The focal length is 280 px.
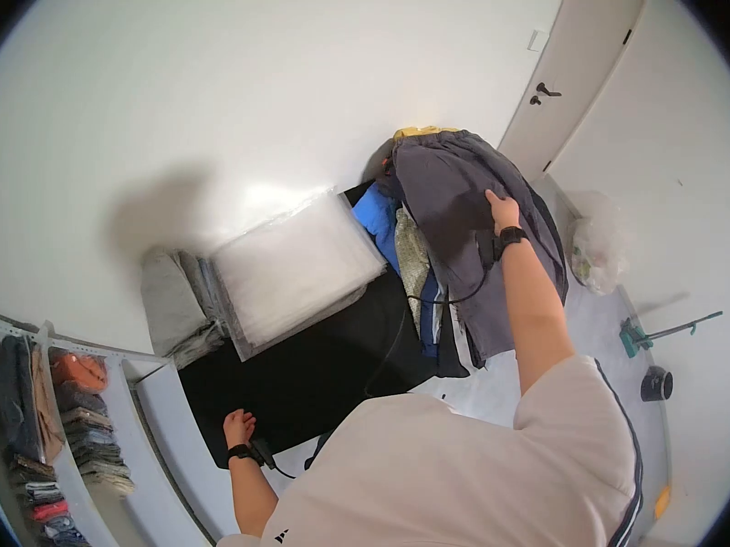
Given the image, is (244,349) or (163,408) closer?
(244,349)

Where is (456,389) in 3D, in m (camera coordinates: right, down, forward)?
(0.495, 0.616, 1.354)

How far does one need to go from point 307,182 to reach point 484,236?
533 millimetres

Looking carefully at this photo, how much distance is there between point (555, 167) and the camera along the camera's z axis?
1707 mm

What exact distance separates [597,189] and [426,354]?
5.955 ft

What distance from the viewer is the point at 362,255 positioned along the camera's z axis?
0.766 m

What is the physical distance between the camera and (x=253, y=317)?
0.695 meters

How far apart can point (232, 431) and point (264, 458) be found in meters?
0.092

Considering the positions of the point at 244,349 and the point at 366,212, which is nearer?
the point at 244,349

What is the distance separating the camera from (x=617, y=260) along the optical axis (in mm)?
1250

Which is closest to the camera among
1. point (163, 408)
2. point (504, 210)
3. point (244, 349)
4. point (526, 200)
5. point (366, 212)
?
point (504, 210)

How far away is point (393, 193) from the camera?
31.45 inches

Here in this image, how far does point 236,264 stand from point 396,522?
2.496ft

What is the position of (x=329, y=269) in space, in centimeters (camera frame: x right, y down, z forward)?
(-9.4, -1.1, 74.7)

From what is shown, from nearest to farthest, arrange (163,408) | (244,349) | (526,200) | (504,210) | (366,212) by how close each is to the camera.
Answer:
(504,210), (526,200), (244,349), (366,212), (163,408)

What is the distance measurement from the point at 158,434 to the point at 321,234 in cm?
137.8

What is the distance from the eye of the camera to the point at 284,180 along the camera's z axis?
2.497 feet

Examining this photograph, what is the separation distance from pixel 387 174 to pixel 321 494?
2.639ft

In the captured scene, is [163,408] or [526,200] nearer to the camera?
[526,200]

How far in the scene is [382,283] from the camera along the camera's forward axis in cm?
76.8

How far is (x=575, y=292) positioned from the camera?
62.57 inches

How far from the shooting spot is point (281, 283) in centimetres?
73.3

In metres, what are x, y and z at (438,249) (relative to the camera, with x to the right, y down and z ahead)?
(0.170, -0.056, 0.640)
